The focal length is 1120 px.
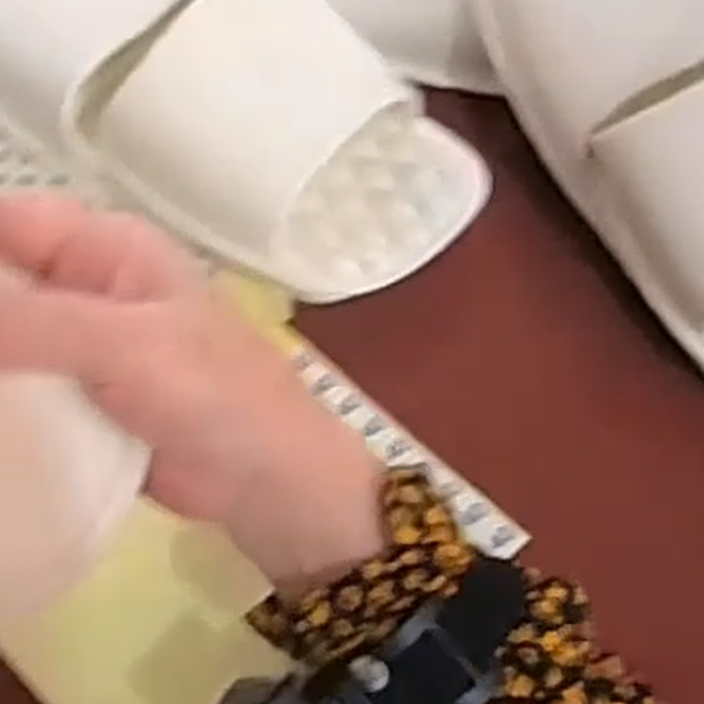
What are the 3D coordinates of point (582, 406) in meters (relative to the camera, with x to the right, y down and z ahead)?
(0.102, 0.025, 0.493)

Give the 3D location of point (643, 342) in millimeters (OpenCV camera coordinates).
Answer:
(127, -4, 484)

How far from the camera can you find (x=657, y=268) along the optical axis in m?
0.471

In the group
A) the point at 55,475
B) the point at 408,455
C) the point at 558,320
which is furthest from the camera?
the point at 558,320

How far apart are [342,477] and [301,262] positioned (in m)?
0.162

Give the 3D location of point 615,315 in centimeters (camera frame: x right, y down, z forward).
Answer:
(11.6, -1.5, 49.0)

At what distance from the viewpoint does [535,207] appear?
518 millimetres

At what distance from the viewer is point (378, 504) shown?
332 millimetres

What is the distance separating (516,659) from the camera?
336mm

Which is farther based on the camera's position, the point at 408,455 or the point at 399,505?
the point at 408,455

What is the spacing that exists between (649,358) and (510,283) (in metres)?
0.070

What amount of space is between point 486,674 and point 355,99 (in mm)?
253

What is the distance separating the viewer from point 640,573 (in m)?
0.478

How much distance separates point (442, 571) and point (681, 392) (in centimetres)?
18.8

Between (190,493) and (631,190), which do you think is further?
(631,190)

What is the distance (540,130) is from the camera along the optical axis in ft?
1.668

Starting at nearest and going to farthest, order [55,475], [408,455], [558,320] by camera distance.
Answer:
[55,475] < [408,455] < [558,320]

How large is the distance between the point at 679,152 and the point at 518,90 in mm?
89

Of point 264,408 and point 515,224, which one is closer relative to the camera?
point 264,408

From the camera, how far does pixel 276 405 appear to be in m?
0.320

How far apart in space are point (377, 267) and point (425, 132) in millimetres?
75

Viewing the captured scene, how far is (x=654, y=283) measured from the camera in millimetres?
475

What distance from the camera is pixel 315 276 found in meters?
0.470
